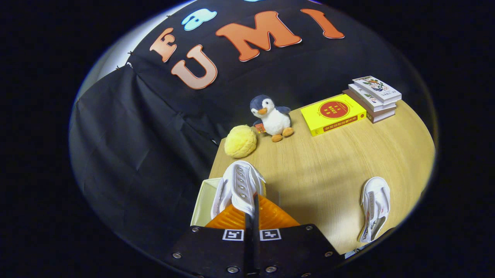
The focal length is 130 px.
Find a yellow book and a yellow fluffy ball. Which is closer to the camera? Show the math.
Yellow book: pixel (332, 114), depth ≈ 43.8 cm
Yellow fluffy ball: pixel (240, 141), depth ≈ 54.2 cm
Comparison: 43.8 < 54.2
Closer: yellow book
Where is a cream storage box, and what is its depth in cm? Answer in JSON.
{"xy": [203, 204], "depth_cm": 31.7}
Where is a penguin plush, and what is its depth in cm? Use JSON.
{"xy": [270, 117], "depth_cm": 51.6}
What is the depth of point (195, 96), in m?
0.789
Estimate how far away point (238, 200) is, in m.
0.114
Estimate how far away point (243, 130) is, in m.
0.575
